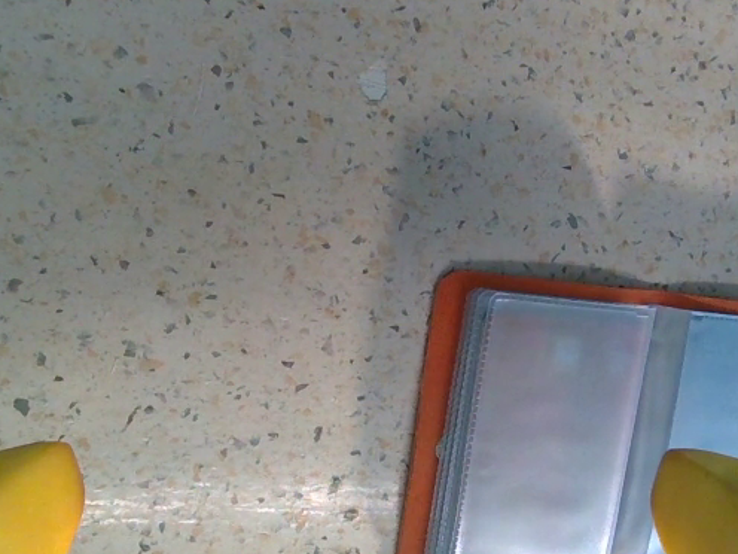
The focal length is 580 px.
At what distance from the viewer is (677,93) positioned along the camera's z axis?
0.181m

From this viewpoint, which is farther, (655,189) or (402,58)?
(655,189)

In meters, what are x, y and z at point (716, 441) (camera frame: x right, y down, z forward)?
(0.113, 0.053, 0.190)

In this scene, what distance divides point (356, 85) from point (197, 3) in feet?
0.141

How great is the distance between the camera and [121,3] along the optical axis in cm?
12.9

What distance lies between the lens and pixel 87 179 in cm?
13.2

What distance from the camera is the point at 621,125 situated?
0.577 ft

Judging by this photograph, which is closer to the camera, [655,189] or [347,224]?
[347,224]

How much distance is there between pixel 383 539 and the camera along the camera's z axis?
170mm

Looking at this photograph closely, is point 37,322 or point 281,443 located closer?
point 37,322

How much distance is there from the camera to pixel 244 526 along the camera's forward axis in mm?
156

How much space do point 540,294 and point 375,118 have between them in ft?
0.226

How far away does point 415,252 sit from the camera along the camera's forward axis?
161 mm

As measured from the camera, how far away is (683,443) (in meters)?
0.186

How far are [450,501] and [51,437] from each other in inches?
4.15

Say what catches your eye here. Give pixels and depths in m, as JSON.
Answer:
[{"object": "table", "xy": [179, 207], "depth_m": 0.139}, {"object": "card holder", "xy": [582, 460], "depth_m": 0.173}]

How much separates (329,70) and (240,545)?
0.128 metres

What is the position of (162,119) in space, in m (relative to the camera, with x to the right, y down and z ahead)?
(-0.049, -0.037, 0.135)
